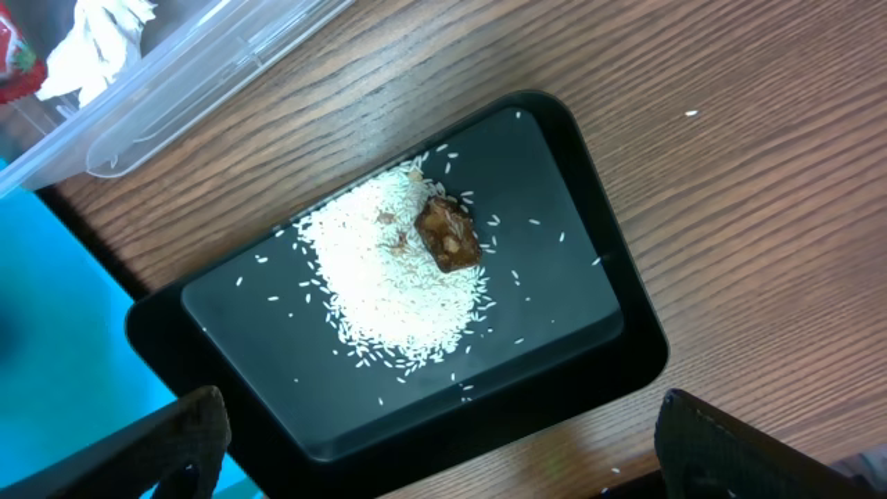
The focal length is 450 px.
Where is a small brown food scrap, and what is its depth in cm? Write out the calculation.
Location: (445, 228)
Endpoints: (430, 199), (465, 266)
Span in the image = sqrt((465 - 430)^2 + (266 - 199)^2) = 76 px
Physical span: about 4.3 cm
Distance from the camera = focal length * physical span / span in the image = 450 * 4.3 / 76 = 25.5 cm
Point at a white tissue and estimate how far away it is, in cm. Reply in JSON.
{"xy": [97, 53], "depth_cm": 21.4}
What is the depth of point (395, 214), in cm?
26.4
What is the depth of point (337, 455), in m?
0.330
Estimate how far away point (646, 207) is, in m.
0.269
